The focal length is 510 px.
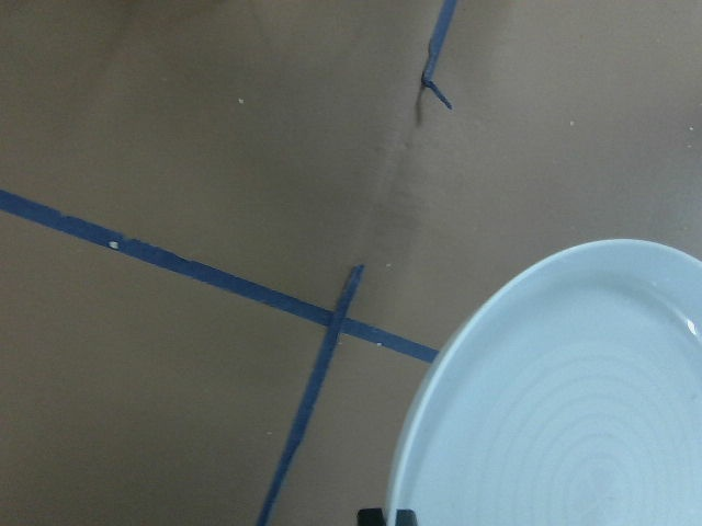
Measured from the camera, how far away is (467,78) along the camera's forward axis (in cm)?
37.1

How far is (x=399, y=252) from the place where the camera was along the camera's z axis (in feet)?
1.125

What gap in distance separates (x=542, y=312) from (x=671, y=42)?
0.416 m

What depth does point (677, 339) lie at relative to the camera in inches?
8.19

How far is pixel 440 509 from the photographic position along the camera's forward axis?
17.4 cm

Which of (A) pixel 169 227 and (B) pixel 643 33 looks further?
(B) pixel 643 33

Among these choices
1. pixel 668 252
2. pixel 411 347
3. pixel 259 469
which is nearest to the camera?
pixel 668 252

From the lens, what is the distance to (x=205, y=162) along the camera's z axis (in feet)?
0.972

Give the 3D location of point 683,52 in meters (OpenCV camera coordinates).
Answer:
(0.305, -0.197, 0.466)

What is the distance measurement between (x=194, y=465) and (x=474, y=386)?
183mm

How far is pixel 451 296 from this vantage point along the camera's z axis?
0.357 meters

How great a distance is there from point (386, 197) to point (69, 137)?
0.188m

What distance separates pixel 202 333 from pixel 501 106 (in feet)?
0.880

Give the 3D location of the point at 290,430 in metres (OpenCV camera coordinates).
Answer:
(-0.037, 0.099, 0.309)

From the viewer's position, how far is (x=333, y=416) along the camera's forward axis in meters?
0.320

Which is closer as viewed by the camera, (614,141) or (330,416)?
(330,416)

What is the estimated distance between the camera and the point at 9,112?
0.260 metres

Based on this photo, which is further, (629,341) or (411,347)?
(411,347)

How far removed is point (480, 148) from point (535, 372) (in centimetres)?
22.5

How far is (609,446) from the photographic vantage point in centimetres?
19.7

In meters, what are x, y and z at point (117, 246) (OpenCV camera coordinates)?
(-0.127, -0.011, 0.277)

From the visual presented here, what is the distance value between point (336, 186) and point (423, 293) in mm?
94

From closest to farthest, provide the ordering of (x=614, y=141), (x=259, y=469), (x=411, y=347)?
(x=259, y=469)
(x=411, y=347)
(x=614, y=141)
